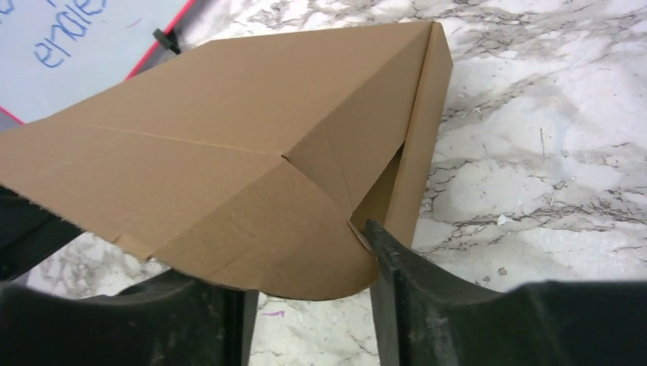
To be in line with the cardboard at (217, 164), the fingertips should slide 4 centimeters left.
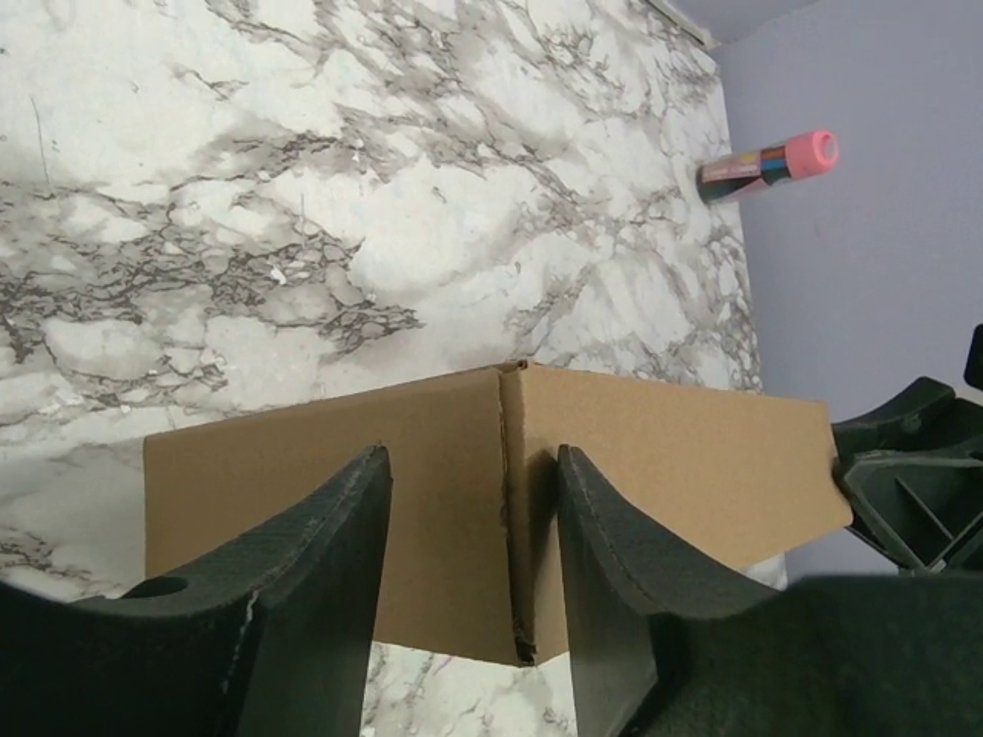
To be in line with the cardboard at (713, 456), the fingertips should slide 8 centimeters right.
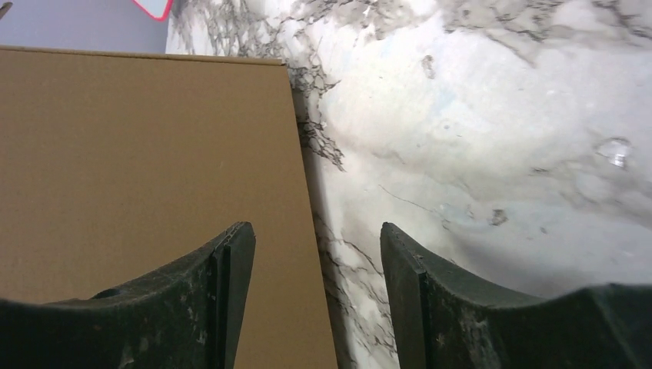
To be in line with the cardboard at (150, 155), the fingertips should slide 10 centimeters left.
